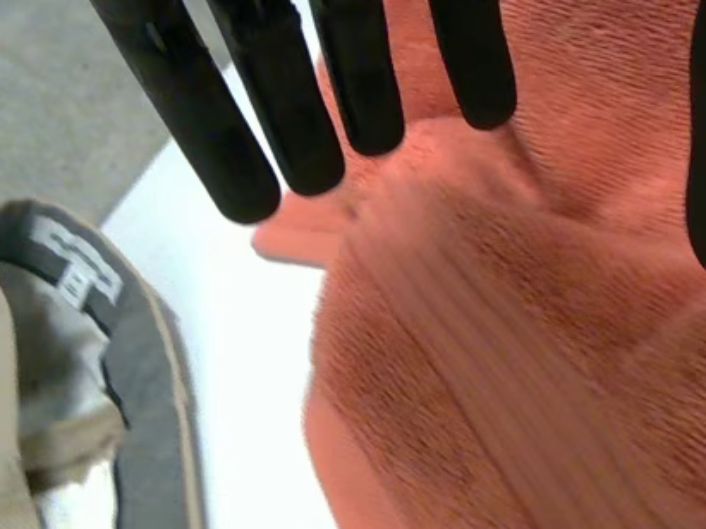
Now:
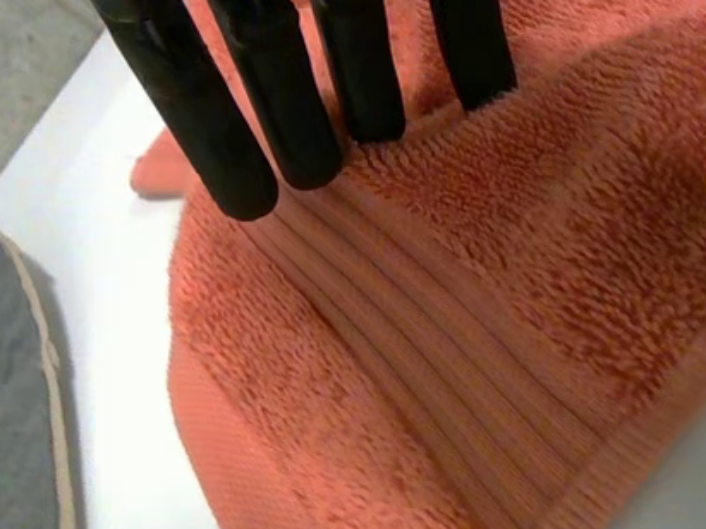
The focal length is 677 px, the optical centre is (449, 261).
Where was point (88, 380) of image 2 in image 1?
[211, 418]
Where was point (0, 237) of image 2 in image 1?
[138, 279]
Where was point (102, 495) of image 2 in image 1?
[223, 523]
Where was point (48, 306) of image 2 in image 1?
[176, 344]
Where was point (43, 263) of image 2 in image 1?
[170, 303]
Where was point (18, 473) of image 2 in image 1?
[152, 493]
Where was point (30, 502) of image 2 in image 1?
[164, 521]
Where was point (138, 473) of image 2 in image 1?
[254, 508]
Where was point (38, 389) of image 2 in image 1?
[171, 422]
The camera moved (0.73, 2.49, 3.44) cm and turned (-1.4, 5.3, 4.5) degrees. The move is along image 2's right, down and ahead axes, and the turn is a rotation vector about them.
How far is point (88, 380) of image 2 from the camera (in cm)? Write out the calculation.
Match in image 1: (211, 418)
Lens distortion: small
With the camera's turn undone = (211, 418) rotated by (1.4, -5.3, -4.5) degrees = (153, 427)
Disparity in x = 153 − 88 = 65 px
Pixels from centre = 153 − 449 = -296 px
Depth = (focal length × move right − pixels from centre × move ahead) / disparity = (677 × 0.73 − (-296) × 3.44) / 65 = (494.21 − (-1018.24)) / 65 = 1512.45 / 65 = 23.3 cm
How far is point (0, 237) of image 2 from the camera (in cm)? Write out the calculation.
Match in image 1: (138, 279)
Lens distortion: small
With the camera's turn undone = (138, 279) rotated by (1.4, -5.3, -4.5) degrees = (61, 291)
Disparity in x = 61 − 0 = 61 px
Pixels from centre = 61 − 449 = -388 px
Depth = (focal length × move right − pixels from centre × move ahead) / disparity = (677 × 0.73 − (-388) × 3.44) / 61 = (494.21 − (-1334.72)) / 61 = 1828.93 / 61 = 30.0 cm
